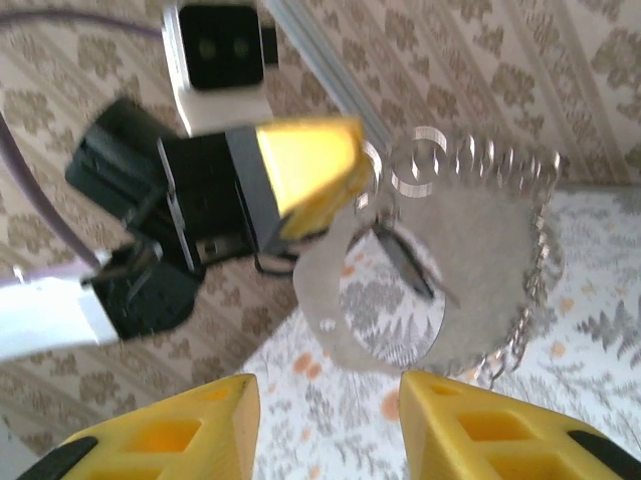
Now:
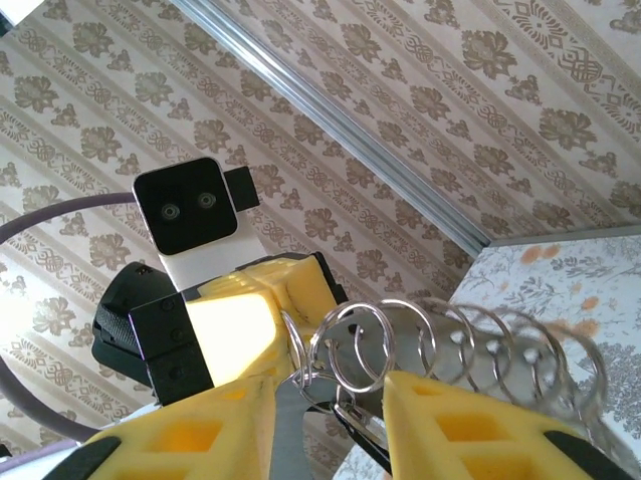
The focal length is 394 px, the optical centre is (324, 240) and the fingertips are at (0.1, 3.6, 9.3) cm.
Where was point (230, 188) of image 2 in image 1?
[262, 41]
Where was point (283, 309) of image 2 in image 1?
[363, 144]
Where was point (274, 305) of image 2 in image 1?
[355, 139]
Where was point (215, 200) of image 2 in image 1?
[248, 48]
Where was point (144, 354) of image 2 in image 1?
[175, 183]
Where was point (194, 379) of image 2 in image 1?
[218, 212]
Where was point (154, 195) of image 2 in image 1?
[194, 30]
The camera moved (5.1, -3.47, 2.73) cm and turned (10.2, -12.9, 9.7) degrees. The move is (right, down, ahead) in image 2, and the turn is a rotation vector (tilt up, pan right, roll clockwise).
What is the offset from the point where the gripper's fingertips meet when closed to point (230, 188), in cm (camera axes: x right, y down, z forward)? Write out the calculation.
Match in image 1: (262, 41)
Lens distortion: small
With the camera's turn undone = (262, 41) rotated by (-10.2, 12.9, -9.7) degrees = (328, 130)
Shift in x = 328 − 230 = 98 px
Pixels from centre = 328 − 324 = 4 px
Depth = (focal length × move right − pixels from centre × move ahead) ÷ shift = (394 × 5.1 − 4 × 2.73) ÷ 98 = (2009.4 − 10.92) ÷ 98 = 1998.48 ÷ 98 = 20.4 cm
Right of the camera = (x − centre x) × depth ÷ focal length = (230 − 324) × 20.4 ÷ 394 = -4.9 cm
Down from the camera = (y − centre y) × depth ÷ focal length = (188 − 240) × 20.4 ÷ 394 = -2.7 cm
From the fingertips = (right, down, depth) − fingertips = (-4.9, -2.7, 20.4) − (0.1, 3.6, 9.3) = (-5.0, -6.3, 11.1) cm
Would closing now pinch that exact spot? no
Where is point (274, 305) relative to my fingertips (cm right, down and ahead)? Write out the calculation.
Match in image 1: (355, 139)
Lens distortion: small
With the camera's turn undone = (355, 139) rotated by (-10.2, 12.9, -9.7) degrees = (433, 197)
Shift in x = 433 − 274 = 159 px
Pixels from centre = 433 − 324 = 109 px
Depth = (focal length × move right − pixels from centre × move ahead) ÷ shift = (394 × 5.1 − 109 × 2.73) ÷ 159 = (2009.4 − 297.57) ÷ 159 = 1711.83 ÷ 159 = 10.8 cm
Right of the camera = (x − centre x) × depth ÷ focal length = (274 − 324) × 10.8 ÷ 394 = -1.4 cm
Down from the camera = (y − centre y) × depth ÷ focal length = (305 − 240) × 10.8 ÷ 394 = 1.8 cm
From the fingertips = (right, down, depth) − fingertips = (-1.4, 1.8, 10.8) − (0.1, 3.6, 9.3) = (-1.5, -1.8, 1.5) cm
Would closing now pinch that exact spot? no
